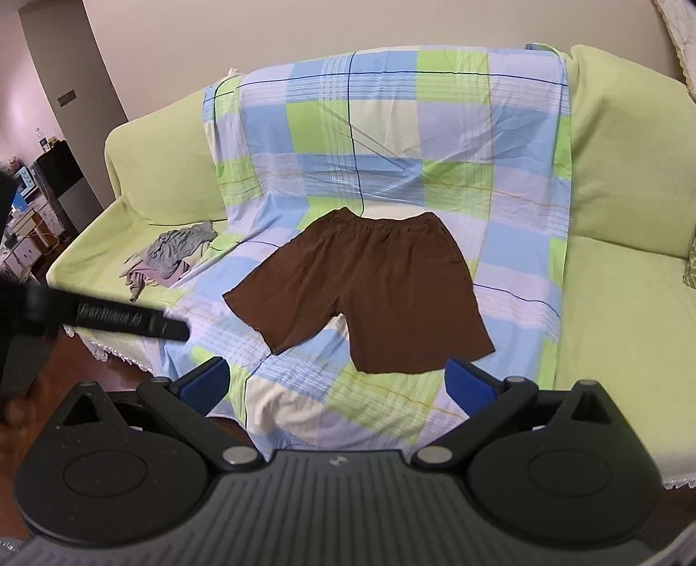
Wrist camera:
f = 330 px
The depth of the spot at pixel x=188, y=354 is 65 cm.
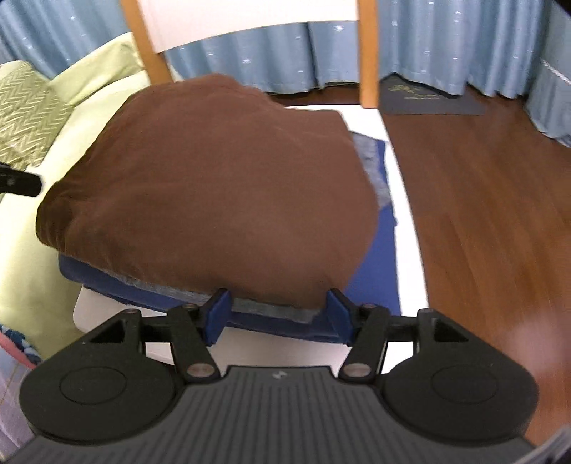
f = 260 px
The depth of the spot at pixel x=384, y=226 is 21 cm.
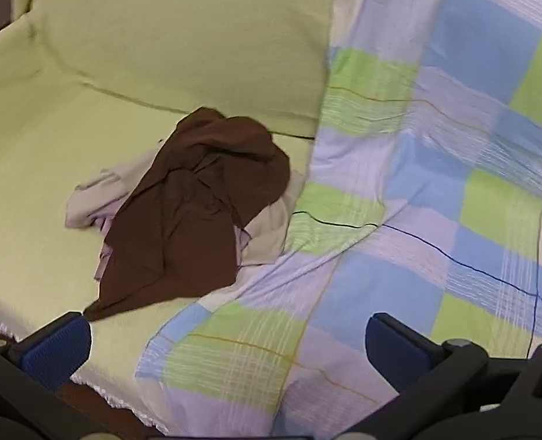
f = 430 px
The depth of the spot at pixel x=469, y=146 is 67 cm.
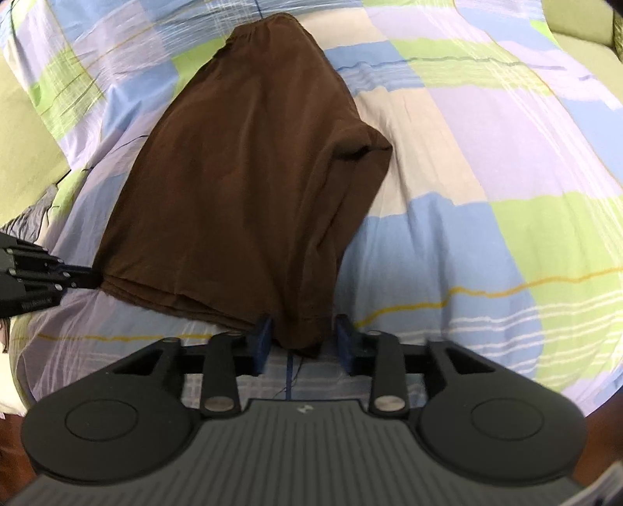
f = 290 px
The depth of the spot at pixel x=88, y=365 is 18 cm.
